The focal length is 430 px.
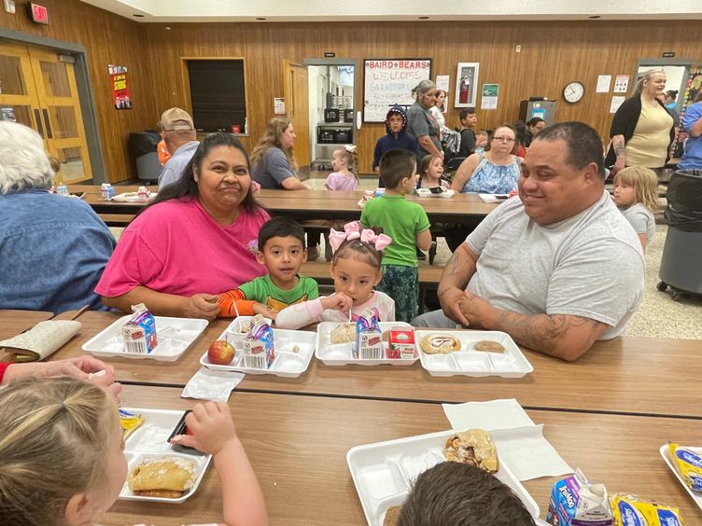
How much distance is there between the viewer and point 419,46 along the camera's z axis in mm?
8266

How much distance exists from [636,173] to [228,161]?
309 centimetres

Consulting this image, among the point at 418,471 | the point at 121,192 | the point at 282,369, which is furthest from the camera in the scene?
the point at 121,192

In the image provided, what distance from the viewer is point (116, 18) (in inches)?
308

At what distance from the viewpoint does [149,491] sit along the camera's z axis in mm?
854

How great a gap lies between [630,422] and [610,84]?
30.2 ft

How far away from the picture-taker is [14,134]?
1.70m

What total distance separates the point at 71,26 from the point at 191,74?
2416mm

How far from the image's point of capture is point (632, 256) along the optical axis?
1426mm

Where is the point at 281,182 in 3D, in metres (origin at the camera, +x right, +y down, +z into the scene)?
(-0.70, -0.81, 4.32)

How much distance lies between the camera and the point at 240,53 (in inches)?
339

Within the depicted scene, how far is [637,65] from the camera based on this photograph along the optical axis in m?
8.07

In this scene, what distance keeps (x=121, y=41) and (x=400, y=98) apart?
536 cm

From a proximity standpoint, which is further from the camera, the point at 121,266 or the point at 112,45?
the point at 112,45

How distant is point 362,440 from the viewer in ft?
3.34

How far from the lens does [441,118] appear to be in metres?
6.22

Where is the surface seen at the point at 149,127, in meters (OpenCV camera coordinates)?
(-4.27, -2.88, 9.13)

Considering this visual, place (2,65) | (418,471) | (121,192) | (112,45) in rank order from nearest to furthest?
1. (418,471)
2. (121,192)
3. (2,65)
4. (112,45)

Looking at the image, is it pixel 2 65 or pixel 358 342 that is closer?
pixel 358 342

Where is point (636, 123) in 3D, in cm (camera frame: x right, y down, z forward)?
(303, -148, 458)

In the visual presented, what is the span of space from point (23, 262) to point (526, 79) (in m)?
8.90

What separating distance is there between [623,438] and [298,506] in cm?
78

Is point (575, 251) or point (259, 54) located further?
point (259, 54)
